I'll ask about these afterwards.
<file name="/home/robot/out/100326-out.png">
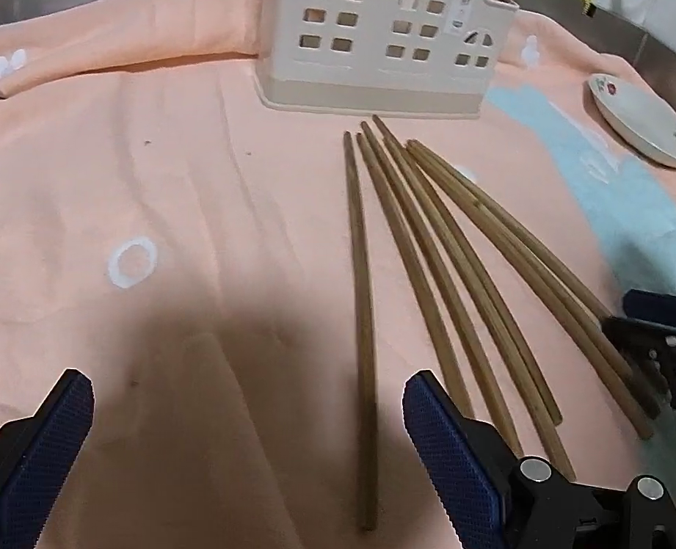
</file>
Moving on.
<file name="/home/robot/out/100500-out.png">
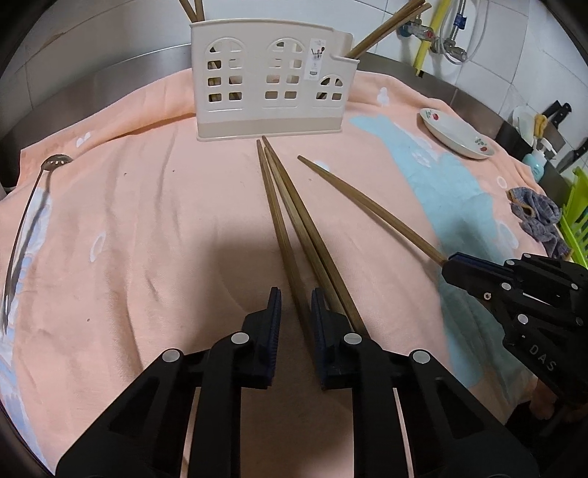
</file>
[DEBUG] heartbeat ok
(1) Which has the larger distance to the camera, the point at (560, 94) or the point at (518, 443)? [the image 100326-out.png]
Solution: the point at (560, 94)
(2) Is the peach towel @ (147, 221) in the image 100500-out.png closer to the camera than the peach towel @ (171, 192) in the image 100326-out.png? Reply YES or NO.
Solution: YES
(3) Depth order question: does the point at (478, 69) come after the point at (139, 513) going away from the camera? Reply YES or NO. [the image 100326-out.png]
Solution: YES
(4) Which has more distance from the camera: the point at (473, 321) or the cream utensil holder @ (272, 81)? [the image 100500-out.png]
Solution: the cream utensil holder @ (272, 81)
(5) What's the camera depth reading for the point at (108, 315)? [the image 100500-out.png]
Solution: 10.2 centimeters
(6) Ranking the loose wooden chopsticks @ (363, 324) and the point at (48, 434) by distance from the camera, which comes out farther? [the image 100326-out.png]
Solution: the loose wooden chopsticks @ (363, 324)
